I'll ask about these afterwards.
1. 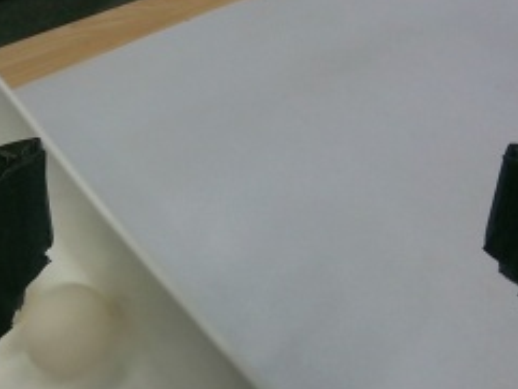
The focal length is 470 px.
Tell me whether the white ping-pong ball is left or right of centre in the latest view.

left

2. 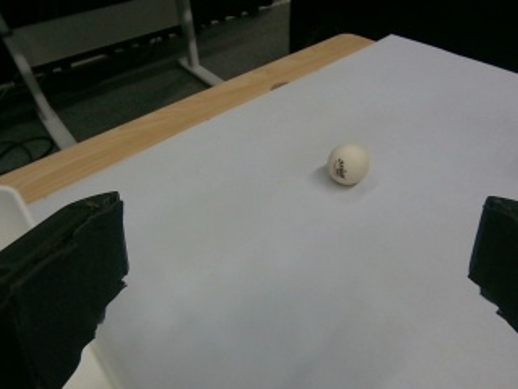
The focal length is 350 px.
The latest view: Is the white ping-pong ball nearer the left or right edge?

right

